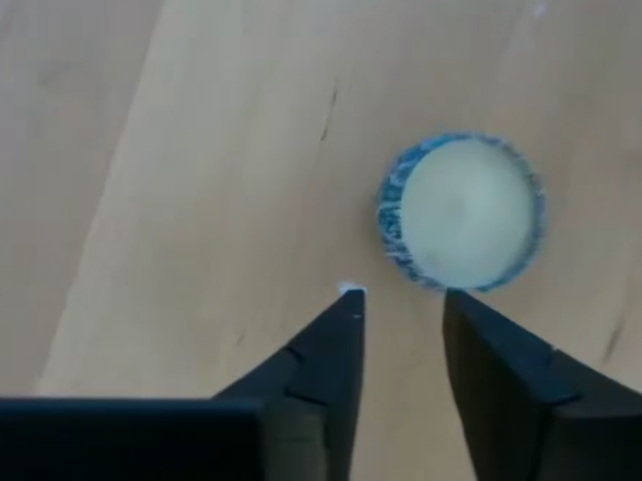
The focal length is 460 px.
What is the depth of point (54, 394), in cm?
17.6
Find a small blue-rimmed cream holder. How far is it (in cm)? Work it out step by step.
Position in the image: (407, 161)
Edge pixels: (376, 212), (545, 212)
Size in pixels = 545 - 376 = 169 px
Real size ~ 6.5 cm
Distance = focal length * real size / size in pixels = 460 * 6.5 / 169 = 17.7 cm
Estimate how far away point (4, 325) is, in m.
0.171
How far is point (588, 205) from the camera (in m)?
0.217
